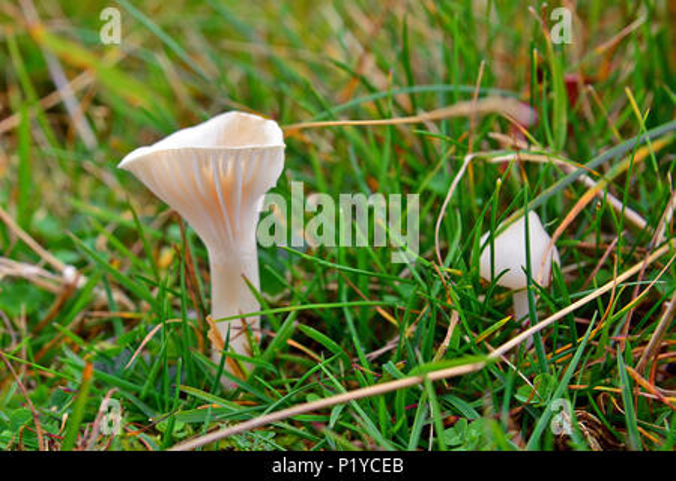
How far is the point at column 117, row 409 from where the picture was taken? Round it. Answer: Approx. 20 centimetres
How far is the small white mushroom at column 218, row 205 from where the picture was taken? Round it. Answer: Approx. 20 centimetres
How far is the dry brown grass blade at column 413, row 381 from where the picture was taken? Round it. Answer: Approx. 18 centimetres
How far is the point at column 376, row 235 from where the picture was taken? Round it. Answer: Approx. 24 centimetres
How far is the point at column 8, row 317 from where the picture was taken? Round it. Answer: Approx. 24 centimetres
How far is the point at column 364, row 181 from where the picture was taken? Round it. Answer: Approx. 25 centimetres
